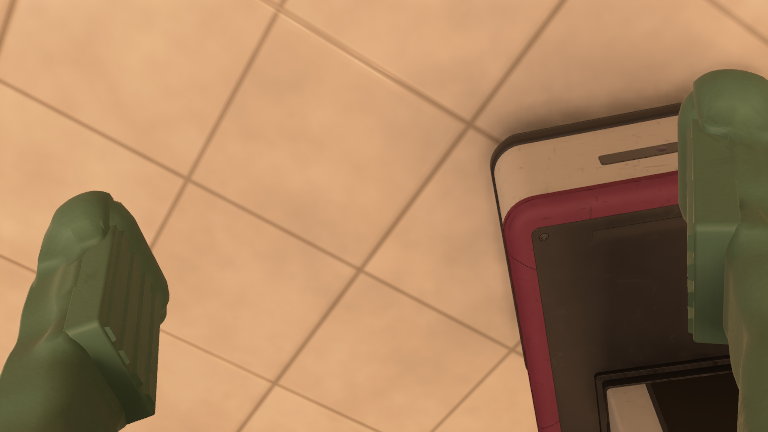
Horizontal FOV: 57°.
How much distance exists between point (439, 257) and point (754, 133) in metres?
0.998

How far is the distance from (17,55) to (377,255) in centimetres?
58.2

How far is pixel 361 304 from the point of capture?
1156mm

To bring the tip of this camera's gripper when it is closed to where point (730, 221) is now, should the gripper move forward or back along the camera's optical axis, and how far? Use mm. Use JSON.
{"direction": "back", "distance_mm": 45}

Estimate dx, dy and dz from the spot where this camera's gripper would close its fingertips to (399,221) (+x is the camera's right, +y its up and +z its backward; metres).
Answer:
(0.021, -0.012, -0.933)

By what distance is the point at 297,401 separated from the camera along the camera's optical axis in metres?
1.281

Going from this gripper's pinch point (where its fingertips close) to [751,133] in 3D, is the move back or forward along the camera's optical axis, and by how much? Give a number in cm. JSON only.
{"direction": "back", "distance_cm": 2.9}

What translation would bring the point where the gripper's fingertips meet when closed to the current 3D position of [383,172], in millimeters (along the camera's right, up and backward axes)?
(-4, 60, -891)

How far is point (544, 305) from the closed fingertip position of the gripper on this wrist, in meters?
0.733

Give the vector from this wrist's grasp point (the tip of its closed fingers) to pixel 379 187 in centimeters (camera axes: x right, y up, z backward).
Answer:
(-1.0, 3.9, -90.4)

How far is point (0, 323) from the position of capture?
3.987ft

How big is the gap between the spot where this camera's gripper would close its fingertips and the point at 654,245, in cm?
71.6

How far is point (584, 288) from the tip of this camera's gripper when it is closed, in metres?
0.728

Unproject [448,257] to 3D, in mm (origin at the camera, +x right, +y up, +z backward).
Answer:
(101, -65, -1099)

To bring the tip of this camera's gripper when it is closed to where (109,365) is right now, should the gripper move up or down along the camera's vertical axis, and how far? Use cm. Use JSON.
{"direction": "down", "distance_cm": 2.7}

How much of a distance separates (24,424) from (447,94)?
0.897 metres

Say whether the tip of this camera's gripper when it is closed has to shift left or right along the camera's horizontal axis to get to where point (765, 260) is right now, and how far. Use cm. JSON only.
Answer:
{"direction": "right", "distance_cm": 4.3}

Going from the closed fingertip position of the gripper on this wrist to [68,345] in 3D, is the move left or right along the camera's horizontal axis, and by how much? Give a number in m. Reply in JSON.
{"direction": "left", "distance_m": 0.050}

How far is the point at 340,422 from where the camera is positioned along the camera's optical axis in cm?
130.4

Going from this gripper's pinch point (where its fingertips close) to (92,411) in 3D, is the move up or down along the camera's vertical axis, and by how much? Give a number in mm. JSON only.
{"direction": "down", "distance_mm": 32}
